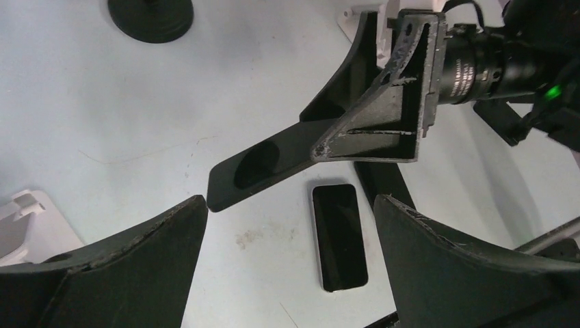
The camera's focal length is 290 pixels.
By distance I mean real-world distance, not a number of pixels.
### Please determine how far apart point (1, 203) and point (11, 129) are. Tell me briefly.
They're about 87 mm apart.

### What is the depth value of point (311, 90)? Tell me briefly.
It's about 473 mm away.

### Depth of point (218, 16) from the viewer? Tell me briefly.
About 457 mm from the camera.

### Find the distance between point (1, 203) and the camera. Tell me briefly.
322 mm, roughly.

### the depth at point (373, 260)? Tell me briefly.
Looks like 431 mm.

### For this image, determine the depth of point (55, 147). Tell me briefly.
Close to 350 mm.

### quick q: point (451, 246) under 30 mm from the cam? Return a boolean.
false

